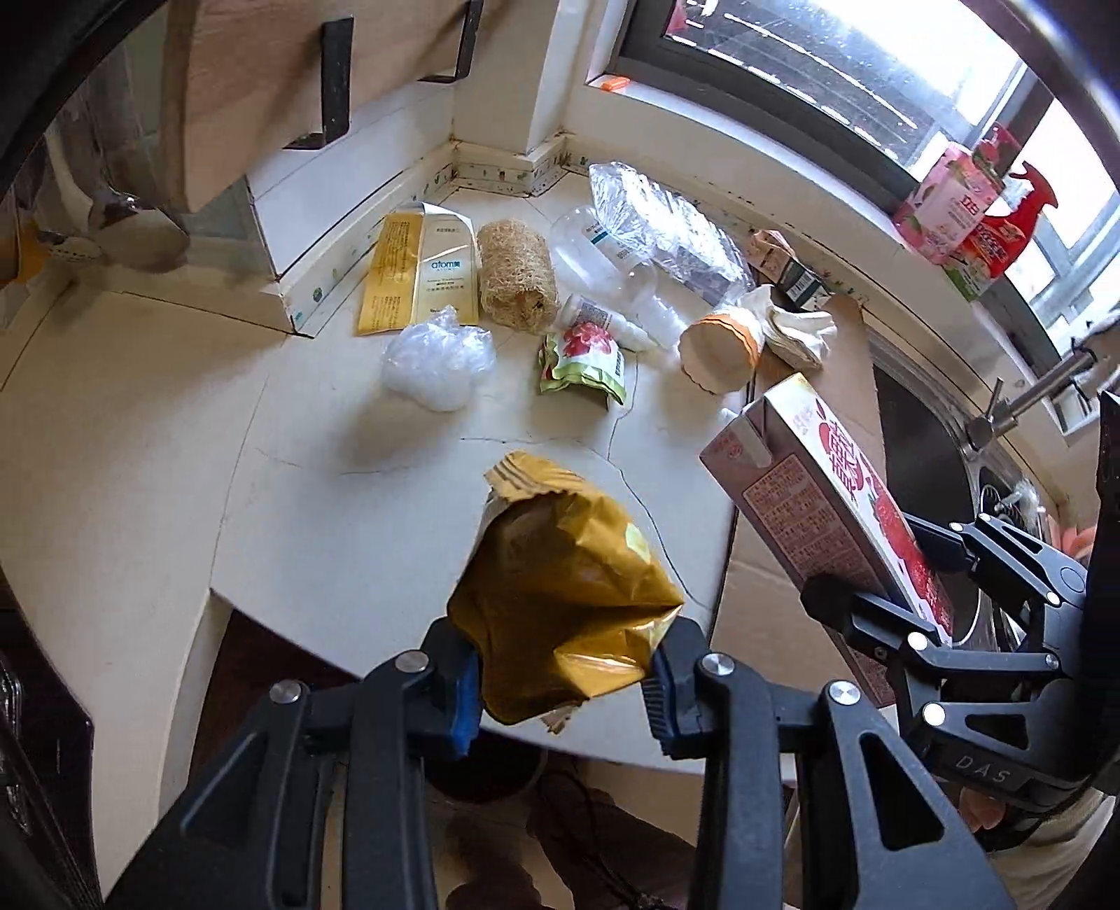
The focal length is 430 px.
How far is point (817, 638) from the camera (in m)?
0.239
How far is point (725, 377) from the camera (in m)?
0.294
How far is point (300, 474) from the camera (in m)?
0.229
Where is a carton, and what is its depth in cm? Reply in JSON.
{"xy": [787, 463], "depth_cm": 12.6}
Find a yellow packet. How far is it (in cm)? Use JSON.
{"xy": [421, 269], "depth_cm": 30.6}
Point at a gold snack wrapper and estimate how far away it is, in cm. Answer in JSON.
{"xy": [565, 605], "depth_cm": 8.4}
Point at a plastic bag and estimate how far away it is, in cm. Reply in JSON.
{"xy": [437, 361], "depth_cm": 22.4}
